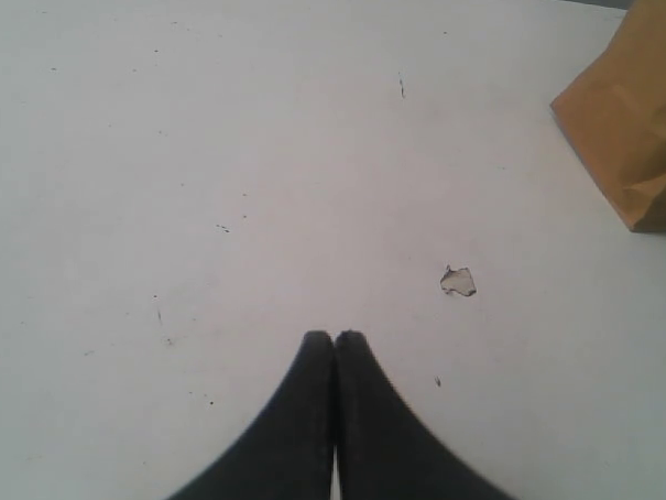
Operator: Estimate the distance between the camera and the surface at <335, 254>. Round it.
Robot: I'd say 32 centimetres.
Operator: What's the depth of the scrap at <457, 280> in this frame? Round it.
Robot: Maybe 32 centimetres.
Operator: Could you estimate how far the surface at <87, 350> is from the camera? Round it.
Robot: The depth is 26 centimetres.
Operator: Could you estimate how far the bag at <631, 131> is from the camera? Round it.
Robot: 35 centimetres or so.
